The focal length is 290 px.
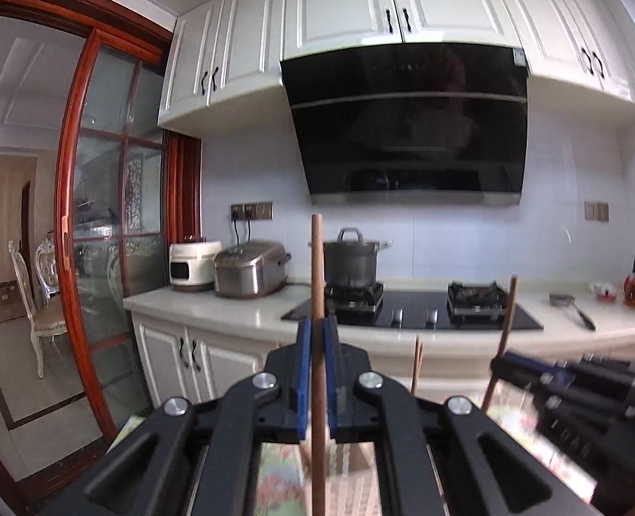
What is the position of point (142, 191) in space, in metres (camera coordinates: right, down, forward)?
(-0.943, -0.355, 1.309)

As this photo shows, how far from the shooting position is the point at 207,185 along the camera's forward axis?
60.77 inches

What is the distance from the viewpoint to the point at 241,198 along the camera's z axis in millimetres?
1469

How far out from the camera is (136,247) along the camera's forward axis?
129.9cm

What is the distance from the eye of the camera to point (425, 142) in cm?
94.4

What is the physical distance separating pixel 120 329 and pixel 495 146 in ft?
6.16

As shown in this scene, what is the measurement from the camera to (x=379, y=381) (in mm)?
79

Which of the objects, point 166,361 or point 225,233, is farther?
point 225,233

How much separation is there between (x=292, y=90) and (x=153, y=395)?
1.48 metres

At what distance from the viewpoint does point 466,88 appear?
766 millimetres

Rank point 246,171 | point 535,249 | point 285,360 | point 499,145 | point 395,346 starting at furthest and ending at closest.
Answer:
point 246,171, point 535,249, point 499,145, point 395,346, point 285,360

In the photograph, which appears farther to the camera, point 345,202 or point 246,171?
point 246,171

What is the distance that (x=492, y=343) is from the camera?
59.0 cm

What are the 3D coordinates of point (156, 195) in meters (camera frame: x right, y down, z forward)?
(-0.913, -0.352, 1.415)

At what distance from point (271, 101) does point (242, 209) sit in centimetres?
59.6

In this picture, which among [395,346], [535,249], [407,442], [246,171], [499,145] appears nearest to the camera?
[407,442]

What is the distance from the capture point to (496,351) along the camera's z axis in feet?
1.92

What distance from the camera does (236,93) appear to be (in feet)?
3.30

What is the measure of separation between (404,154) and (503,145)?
0.40 metres

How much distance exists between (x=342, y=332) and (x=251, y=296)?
479mm

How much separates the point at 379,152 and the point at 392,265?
500mm

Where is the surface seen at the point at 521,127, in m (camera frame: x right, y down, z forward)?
(0.746, -0.474, 0.770)

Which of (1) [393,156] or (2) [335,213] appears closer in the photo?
(1) [393,156]
